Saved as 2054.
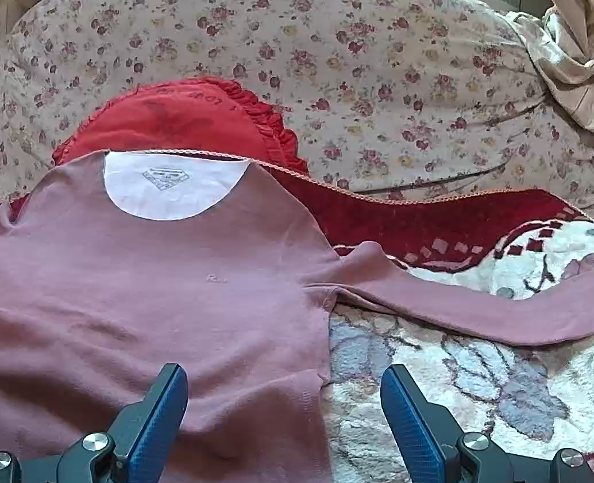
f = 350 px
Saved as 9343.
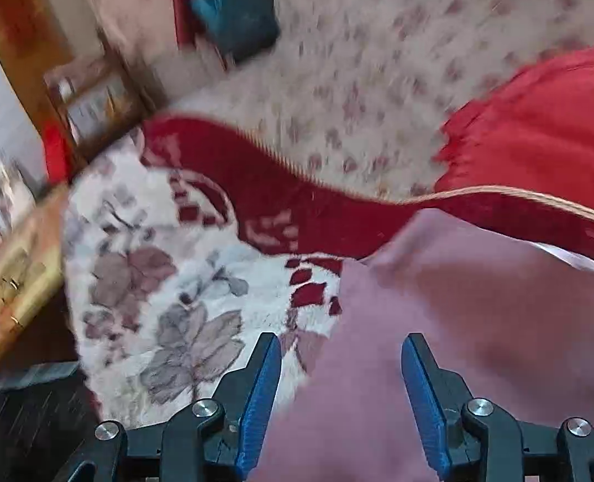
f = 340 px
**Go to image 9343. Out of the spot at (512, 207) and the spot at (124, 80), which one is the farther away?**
The spot at (124, 80)

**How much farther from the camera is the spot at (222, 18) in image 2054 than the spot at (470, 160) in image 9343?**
267 mm

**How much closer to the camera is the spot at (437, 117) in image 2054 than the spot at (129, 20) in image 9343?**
450 mm

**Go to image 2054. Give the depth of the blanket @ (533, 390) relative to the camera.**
239 mm

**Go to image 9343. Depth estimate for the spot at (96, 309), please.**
413 mm

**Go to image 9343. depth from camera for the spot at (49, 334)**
555 mm

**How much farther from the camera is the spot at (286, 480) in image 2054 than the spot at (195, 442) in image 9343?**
98 mm

